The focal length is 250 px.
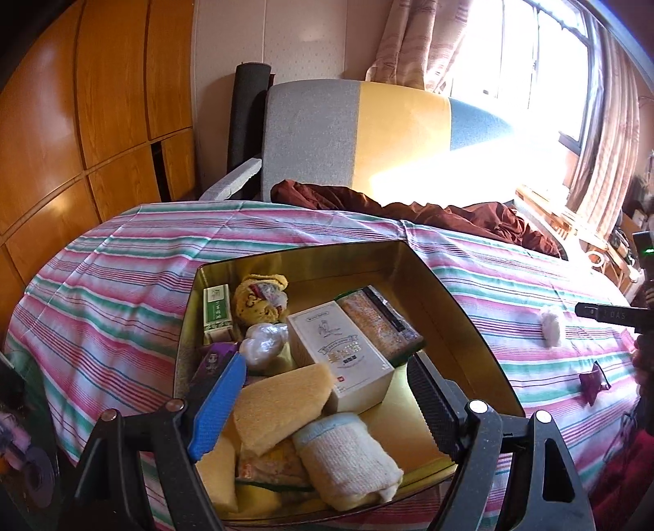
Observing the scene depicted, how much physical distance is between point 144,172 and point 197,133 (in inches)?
19.03

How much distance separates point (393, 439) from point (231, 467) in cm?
14.0

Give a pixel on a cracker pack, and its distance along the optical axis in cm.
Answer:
[380, 323], 26.5 cm

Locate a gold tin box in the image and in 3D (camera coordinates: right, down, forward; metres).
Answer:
[458, 311], at (0.143, 0.028, 0.242)

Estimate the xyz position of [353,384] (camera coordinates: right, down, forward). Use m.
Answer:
(0.021, 0.072, 0.172)

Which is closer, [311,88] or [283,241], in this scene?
[283,241]

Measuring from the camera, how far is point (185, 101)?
35.62 inches

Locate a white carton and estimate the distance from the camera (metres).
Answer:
(339,355), 0.193 metres

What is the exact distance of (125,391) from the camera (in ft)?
0.64

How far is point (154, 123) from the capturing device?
74.8 cm

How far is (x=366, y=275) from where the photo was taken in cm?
35.5

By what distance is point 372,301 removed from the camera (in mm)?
288

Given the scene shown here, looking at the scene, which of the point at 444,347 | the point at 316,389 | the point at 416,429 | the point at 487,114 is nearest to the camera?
the point at 316,389

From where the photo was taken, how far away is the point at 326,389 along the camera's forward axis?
0.495ft

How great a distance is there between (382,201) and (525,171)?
1026 mm

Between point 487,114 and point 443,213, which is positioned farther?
point 487,114

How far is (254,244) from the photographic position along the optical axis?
412mm

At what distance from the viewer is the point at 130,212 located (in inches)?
21.27

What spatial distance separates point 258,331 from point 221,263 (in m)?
0.12

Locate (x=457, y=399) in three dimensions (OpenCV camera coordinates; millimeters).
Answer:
(47, 41, 73)

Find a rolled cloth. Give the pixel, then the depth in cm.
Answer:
(348, 462), 13.2 cm
